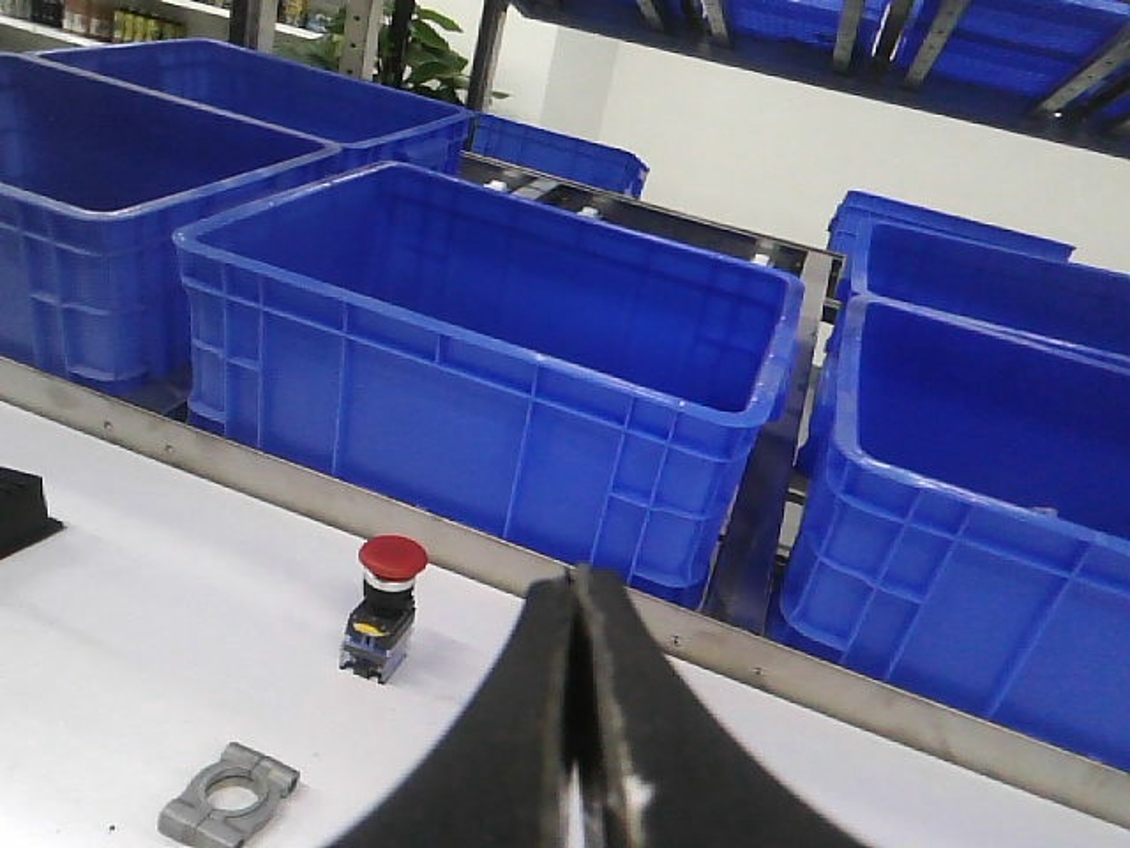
Query: How much is the width of the red button?
A: 2.3 centimetres
B: 3.6 centimetres
Result: B
